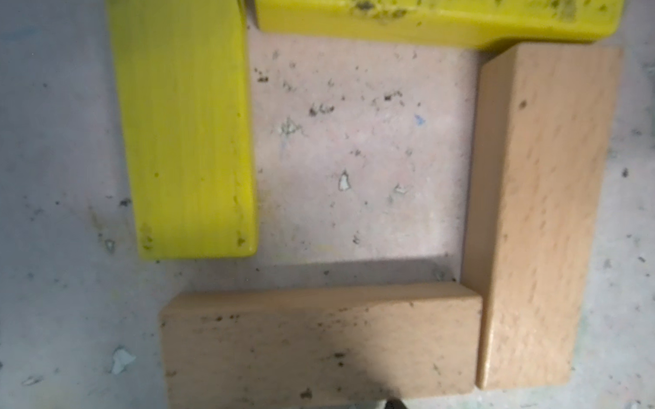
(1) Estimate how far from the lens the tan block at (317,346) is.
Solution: 7.6 centimeters.
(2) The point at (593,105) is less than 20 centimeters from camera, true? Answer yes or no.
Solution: Yes.
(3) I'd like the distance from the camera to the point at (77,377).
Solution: 7.9 centimeters.
